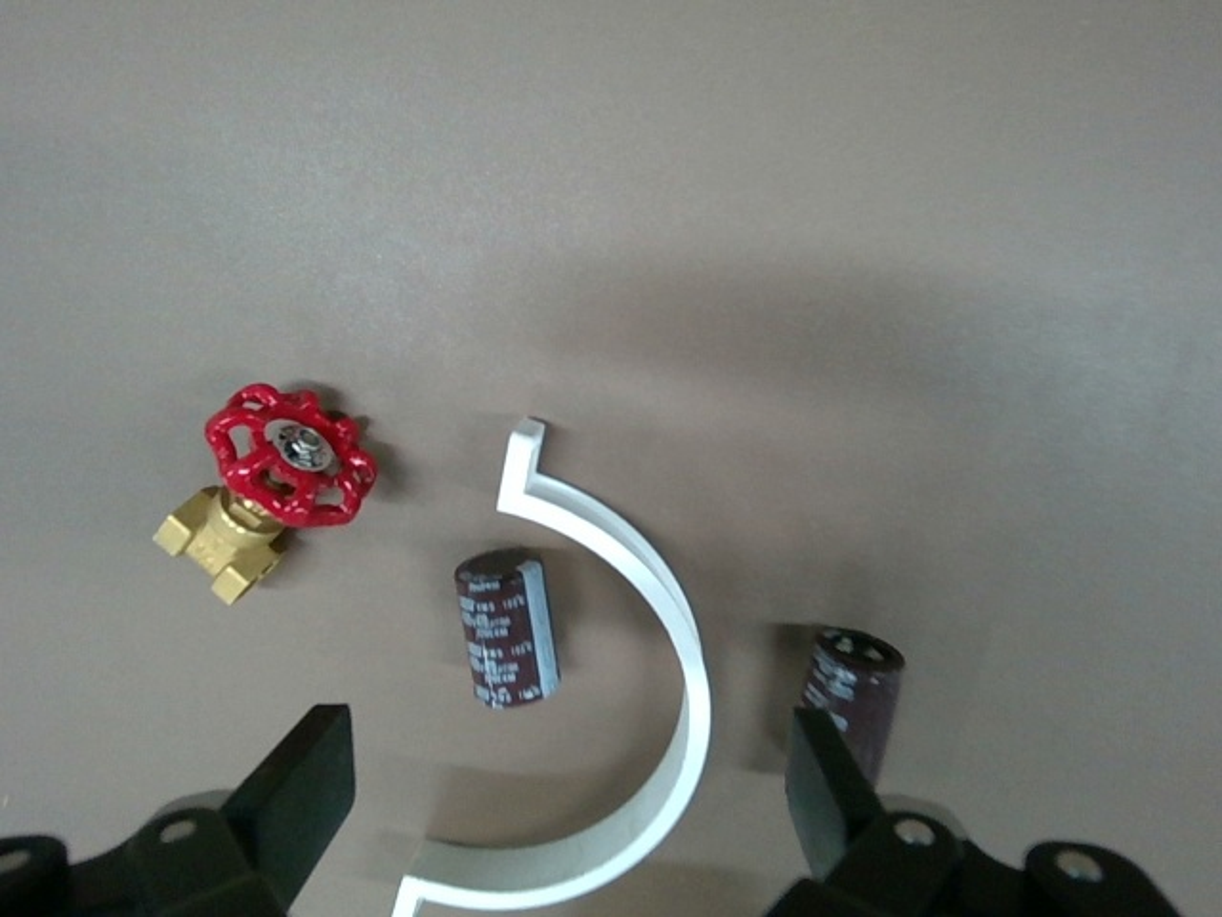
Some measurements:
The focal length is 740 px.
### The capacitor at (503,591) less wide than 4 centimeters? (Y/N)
Y

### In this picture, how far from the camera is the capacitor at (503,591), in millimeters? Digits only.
235

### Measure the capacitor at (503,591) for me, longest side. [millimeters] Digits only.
52

